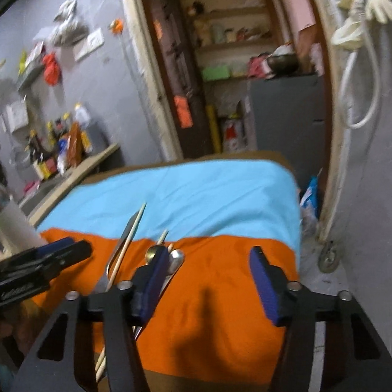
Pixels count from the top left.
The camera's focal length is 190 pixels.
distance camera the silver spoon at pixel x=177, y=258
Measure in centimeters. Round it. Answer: ~19 cm.
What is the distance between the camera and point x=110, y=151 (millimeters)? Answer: ~713 mm.
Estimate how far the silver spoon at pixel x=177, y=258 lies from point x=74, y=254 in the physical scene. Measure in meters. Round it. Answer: ~0.11 m.
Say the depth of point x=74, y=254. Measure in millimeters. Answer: ~144 mm.
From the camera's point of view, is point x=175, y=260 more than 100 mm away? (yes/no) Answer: Yes.
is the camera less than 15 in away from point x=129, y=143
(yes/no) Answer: No.
